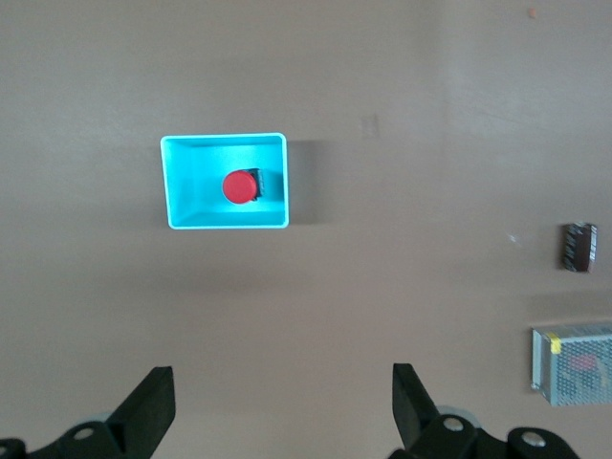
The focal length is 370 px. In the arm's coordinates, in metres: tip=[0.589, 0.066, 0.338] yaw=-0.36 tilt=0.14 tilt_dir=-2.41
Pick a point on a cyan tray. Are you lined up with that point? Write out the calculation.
Cyan tray: at (226, 138)
Where the gripper would land: (317, 224)
Gap right in the picture ≈ -0.100 m
Gap up in the picture ≈ 0.115 m
Picture right, in the arm's axes = (cos(yaw), sin(yaw)) = (cos(-0.36), sin(-0.36)) = (0.936, -0.352)
Picture up, in the arm's axes = (-sin(yaw), cos(yaw)) = (0.352, 0.936)
Move = gap right · picture right + gap up · picture up = -0.100 · (0.936, -0.352) + 0.115 · (0.352, 0.936) = (-0.053, 0.143) m
Goal = tip + move = (0.589, 0.066) + (-0.053, 0.143) = (0.536, 0.209) m
Length of the move = √((-0.053)² + 0.143²) = 0.153 m
Lined up (within 0.02 m)? 0.153 ≥ 0.02, so no
